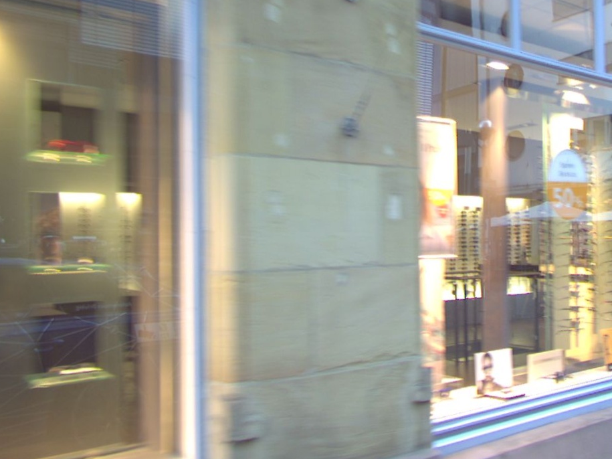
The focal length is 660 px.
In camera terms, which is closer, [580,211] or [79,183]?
[79,183]

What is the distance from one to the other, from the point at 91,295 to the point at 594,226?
3.96 m

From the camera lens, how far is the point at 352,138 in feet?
9.73

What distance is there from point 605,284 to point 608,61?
6.27ft

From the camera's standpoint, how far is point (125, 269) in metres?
2.96

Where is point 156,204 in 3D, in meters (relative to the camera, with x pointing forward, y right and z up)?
(2.95, -0.64, 0.11)

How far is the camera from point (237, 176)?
2689 mm

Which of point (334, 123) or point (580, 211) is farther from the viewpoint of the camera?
point (580, 211)

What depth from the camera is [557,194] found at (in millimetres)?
4156

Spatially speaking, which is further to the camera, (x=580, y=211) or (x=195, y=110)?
(x=580, y=211)

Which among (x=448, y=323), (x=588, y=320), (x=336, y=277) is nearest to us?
(x=336, y=277)

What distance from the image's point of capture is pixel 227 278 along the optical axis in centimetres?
270

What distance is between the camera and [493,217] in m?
4.33

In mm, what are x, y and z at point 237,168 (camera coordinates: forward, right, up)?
(2690, -272, 237)

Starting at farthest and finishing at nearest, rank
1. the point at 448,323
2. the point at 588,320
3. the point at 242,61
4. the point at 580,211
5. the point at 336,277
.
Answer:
the point at 448,323
the point at 588,320
the point at 580,211
the point at 336,277
the point at 242,61

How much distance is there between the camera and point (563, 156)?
13.8 feet

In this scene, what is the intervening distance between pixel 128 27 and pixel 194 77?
1.42 ft

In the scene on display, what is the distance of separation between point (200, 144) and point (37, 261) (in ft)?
2.62

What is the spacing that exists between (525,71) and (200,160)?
2515 mm

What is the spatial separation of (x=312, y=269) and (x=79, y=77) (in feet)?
4.10

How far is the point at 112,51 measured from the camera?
287cm

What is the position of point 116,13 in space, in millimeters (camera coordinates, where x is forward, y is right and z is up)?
(2955, -819, 904)

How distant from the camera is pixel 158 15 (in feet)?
9.18
